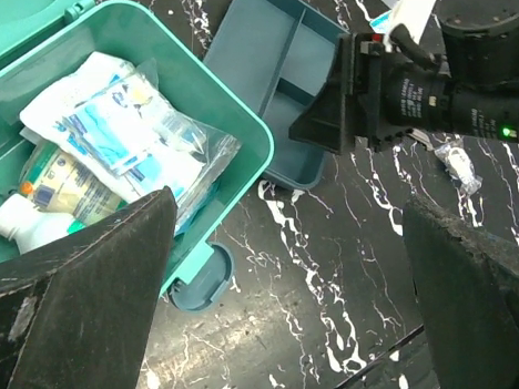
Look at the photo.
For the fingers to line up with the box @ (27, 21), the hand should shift 0.167 meters to the left.
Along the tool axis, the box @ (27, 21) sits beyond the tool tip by 0.153 meters.
